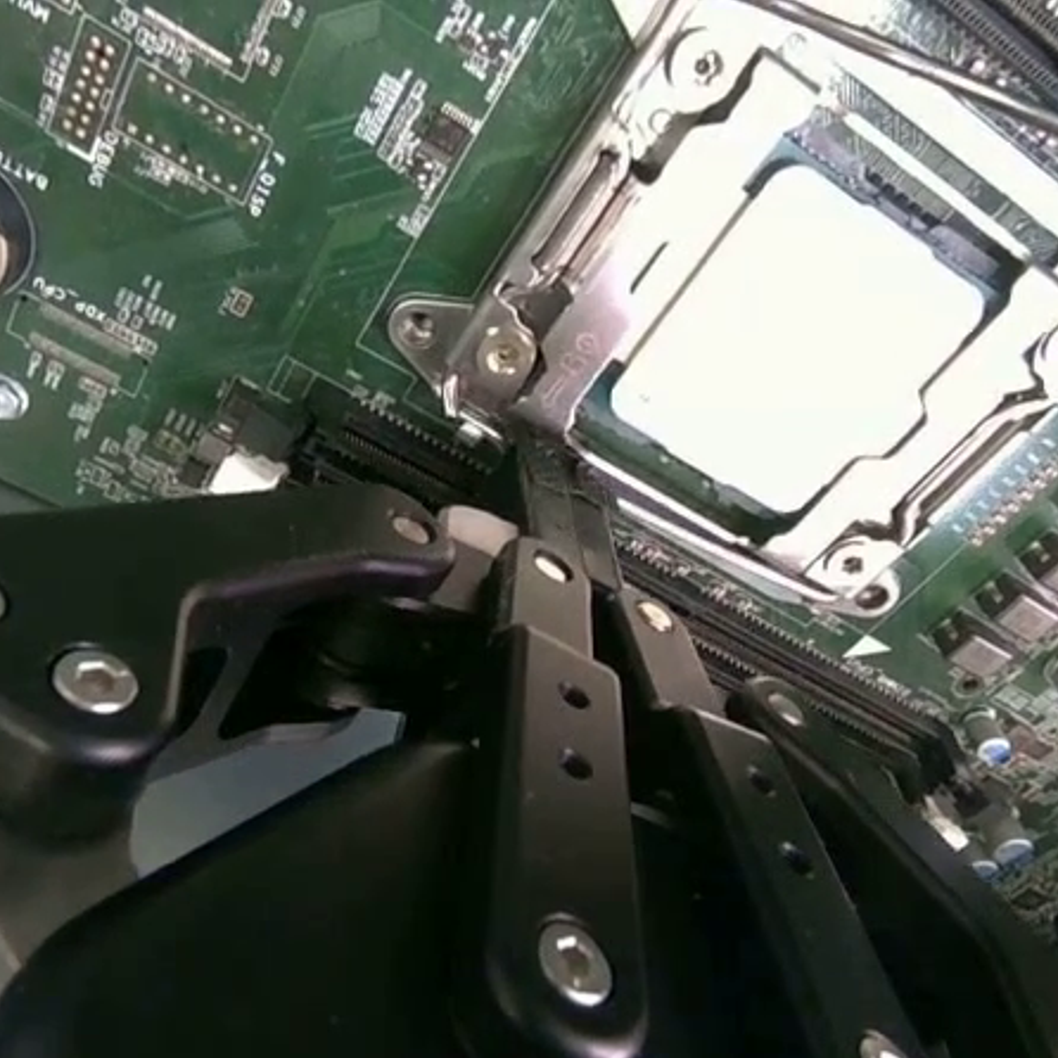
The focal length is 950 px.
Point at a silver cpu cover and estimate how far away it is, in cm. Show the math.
Pixel: (840, 364)
Opposite edges: (640, 515), (958, 104)
Size in pixels = √((958 - 640)² + (515 - 104)²) = 520 px
Real size ≈ 7.3 cm
Depth = focal length · real size / size in pixels = 950 · 7.3 / 520 = 13.3 cm
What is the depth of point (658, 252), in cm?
12.9
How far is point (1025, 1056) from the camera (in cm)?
7.7
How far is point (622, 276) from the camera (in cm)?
13.1
